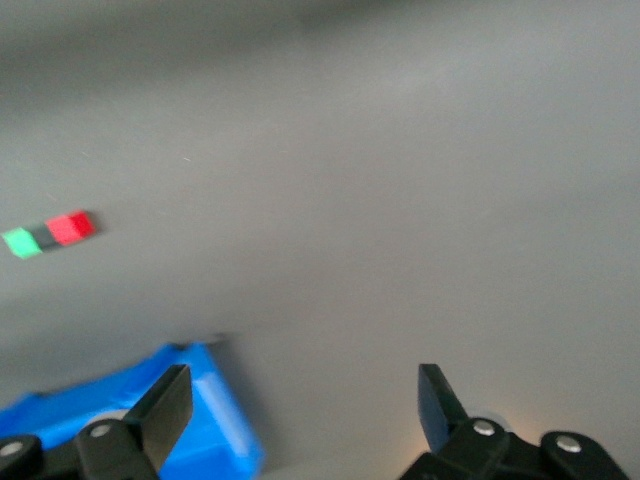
Is the camera closer to point [555, 435] than to point [38, 52]?

Yes.

Tell me how far into the scene point [28, 26] sits, measured from the camera. I need it in millimetres. Answer in a sentence.

The distance between the lens and point [28, 26] is 507 mm.

How far is point [77, 234] away from point [251, 262] (millimetres)? Answer in a sentence.

The vector from point [77, 234] to point [251, 262] has a length of 254 mm.

Quick one: depth of point [296, 276] (millimetres)? Answer in a sentence.

The depth of point [296, 276] is 616 mm.

Straight-line distance, point [555, 435] to point [28, 26] (millimetres)? Answer in a sentence.

In the real scene, point [555, 435] and point [28, 26] are separated by 692 mm, point to point.

